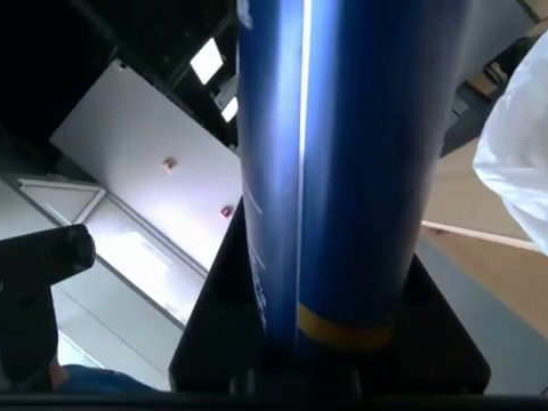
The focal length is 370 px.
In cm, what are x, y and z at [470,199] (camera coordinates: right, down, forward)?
(35.1, -1.1, 66.1)

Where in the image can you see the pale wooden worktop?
(476,236)

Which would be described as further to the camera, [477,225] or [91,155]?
[91,155]

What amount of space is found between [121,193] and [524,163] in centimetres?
298.0

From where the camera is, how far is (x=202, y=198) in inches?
119.17

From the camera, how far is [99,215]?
2.893m

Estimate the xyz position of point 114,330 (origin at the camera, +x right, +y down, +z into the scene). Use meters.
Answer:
(-0.946, 0.742, 2.207)

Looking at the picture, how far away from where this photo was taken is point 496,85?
2.952 feet

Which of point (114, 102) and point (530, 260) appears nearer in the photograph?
point (530, 260)

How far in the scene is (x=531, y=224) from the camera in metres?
0.374

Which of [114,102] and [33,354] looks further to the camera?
[114,102]

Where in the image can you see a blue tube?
(339, 137)

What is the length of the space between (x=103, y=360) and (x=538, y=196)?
7.895 feet

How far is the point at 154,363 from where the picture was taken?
2.184 metres

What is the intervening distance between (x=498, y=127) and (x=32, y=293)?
48.6 centimetres

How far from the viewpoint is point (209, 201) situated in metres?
3.025

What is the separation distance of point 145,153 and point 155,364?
161.9 cm

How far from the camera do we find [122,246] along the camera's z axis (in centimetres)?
286.2

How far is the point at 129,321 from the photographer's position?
2209 mm
